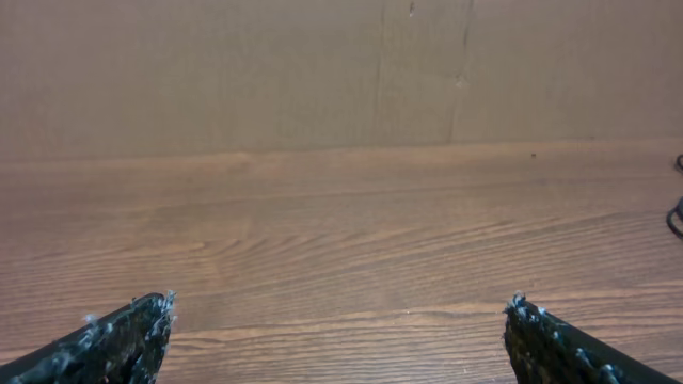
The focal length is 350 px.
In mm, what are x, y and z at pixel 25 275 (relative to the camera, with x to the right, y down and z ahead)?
(-314, 82, 340)

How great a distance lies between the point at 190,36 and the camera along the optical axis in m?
0.513

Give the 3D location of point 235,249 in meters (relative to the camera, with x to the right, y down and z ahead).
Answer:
(-0.118, 0.062, 0.379)

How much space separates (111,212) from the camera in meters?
0.437

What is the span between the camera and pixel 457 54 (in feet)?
1.907

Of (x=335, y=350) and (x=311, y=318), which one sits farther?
(x=311, y=318)

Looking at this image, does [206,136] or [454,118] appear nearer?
[206,136]

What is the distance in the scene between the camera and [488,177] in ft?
1.755

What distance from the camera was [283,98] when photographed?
57.5 centimetres

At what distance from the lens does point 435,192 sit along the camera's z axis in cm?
49.3

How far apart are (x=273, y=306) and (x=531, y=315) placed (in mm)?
260

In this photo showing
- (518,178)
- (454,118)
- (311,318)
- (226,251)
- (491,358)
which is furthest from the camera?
(454,118)

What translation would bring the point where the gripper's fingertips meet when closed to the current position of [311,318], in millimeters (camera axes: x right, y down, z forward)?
(-26, 75, 205)

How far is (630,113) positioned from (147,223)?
870 mm

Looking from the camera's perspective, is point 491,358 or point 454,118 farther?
point 454,118

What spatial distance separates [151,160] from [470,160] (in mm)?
535

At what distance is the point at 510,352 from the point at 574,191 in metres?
0.499

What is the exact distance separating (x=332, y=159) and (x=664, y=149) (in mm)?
619

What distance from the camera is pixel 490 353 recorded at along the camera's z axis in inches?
10.70

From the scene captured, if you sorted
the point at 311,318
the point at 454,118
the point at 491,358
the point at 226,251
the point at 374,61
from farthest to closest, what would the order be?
1. the point at 454,118
2. the point at 374,61
3. the point at 226,251
4. the point at 311,318
5. the point at 491,358

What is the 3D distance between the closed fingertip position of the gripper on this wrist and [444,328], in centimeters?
23.1

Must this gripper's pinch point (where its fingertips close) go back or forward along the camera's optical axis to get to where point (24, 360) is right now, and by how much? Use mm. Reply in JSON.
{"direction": "back", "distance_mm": 35}

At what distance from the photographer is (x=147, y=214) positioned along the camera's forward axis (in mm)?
433

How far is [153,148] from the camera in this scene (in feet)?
1.916

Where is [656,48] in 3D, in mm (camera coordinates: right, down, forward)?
(571, -262, 625)

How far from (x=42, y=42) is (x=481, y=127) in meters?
0.714

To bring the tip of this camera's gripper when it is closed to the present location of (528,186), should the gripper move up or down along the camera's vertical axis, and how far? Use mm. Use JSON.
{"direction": "up", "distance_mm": 43}
